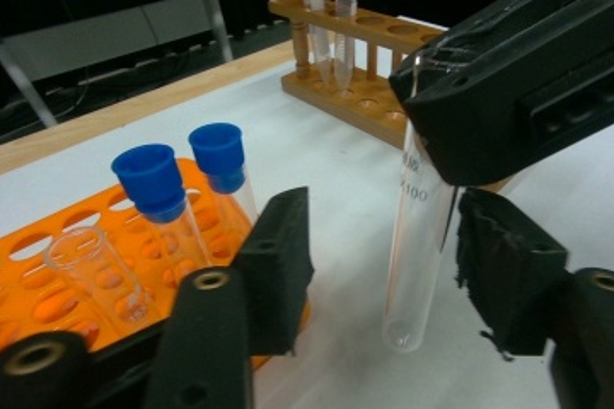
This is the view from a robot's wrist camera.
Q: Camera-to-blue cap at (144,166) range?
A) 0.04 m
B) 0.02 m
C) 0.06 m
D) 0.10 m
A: D
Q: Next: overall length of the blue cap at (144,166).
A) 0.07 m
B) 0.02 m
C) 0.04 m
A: B
